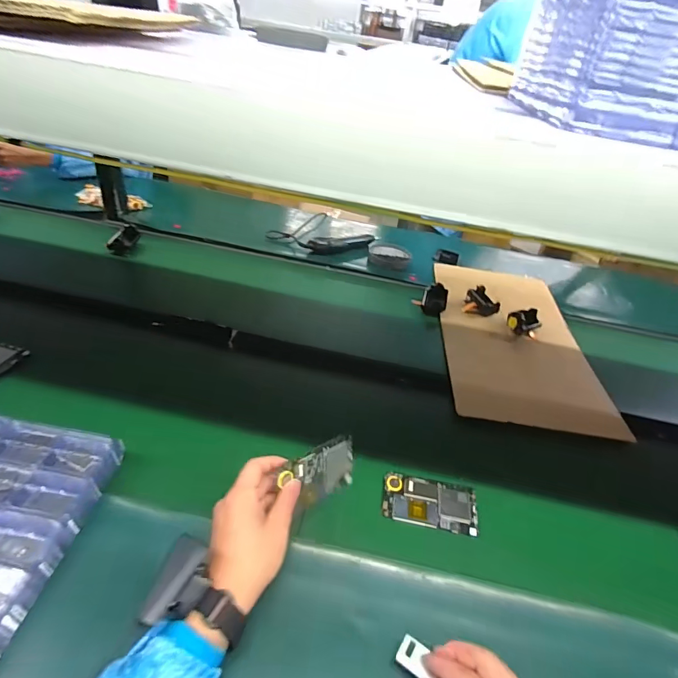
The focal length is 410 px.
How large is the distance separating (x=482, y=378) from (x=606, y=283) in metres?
0.789

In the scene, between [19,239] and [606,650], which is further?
[19,239]

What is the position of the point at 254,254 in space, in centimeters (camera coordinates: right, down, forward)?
(-20.6, -21.4, 100.6)

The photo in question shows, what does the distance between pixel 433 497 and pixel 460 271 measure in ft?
1.904

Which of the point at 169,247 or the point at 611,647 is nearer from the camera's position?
the point at 611,647

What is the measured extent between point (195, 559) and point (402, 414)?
1.283ft

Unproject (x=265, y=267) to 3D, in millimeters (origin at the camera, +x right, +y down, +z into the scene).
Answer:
(-177, -179, 988)

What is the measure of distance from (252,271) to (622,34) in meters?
0.849

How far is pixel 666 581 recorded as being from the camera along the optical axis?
51.1cm

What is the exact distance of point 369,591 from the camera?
17.95 inches

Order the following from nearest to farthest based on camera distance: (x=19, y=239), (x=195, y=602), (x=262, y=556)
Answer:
(x=195, y=602), (x=262, y=556), (x=19, y=239)

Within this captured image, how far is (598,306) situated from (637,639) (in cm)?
115.8

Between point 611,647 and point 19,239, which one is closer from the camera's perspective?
point 611,647

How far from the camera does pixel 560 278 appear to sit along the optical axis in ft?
4.107

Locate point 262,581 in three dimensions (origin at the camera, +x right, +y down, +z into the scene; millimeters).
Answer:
(-71, 227, 405)

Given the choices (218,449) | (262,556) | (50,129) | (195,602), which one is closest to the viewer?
(195,602)

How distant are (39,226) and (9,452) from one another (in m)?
0.702

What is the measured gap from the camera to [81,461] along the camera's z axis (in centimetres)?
51.6

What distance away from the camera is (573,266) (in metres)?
1.262

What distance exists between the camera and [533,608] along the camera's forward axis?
1.509ft

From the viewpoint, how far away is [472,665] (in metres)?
0.370

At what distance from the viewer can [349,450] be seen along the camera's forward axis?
21.47 inches

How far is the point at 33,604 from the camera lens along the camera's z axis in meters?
0.426
